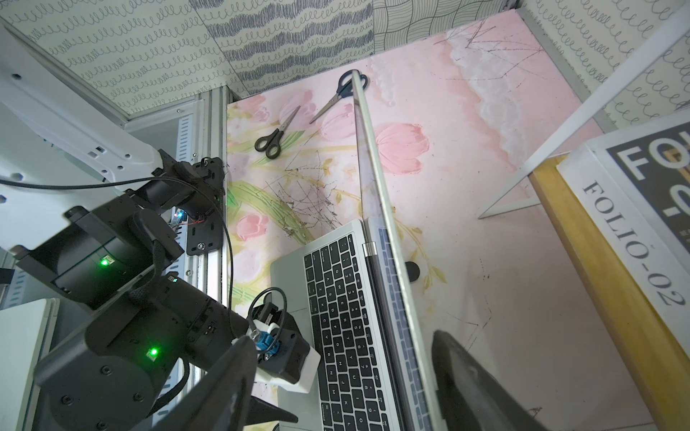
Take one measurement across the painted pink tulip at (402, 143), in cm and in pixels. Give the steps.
Real span ≈ 10.6 cm
Edges: (402, 123), (402, 174)
Span in the image = 174 - 123 = 51 px
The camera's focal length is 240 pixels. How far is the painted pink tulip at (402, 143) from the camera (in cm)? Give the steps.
Distance from the camera = focal length · real span / span in the image = 240 · 10.6 / 51 = 49.9 cm
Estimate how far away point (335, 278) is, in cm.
29.6
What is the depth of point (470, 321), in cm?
35.9
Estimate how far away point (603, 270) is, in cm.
21.2
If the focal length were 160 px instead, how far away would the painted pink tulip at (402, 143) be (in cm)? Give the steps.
Distance from the camera = focal length · real span / span in the image = 160 · 10.6 / 51 = 33.3 cm
